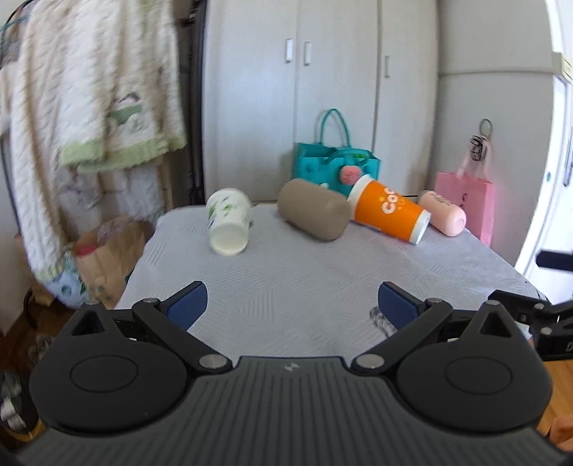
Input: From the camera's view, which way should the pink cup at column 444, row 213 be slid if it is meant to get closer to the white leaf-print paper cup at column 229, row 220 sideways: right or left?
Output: Left.
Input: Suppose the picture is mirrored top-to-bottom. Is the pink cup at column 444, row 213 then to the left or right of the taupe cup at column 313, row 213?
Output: Right.
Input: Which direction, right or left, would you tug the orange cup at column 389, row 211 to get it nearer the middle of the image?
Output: Left.
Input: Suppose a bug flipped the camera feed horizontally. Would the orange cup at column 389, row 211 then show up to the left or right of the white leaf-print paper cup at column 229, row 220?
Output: Left.
